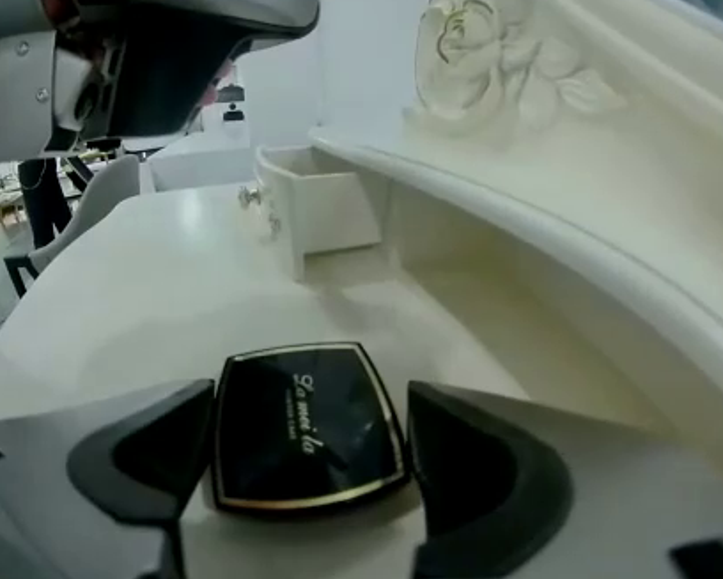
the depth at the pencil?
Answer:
I can't tell, because I don't see any pencil.
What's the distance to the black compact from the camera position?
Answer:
0.100 meters.
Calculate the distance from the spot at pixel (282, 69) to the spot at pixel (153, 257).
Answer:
0.759 meters.
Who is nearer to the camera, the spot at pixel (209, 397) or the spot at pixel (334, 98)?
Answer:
The spot at pixel (209, 397).
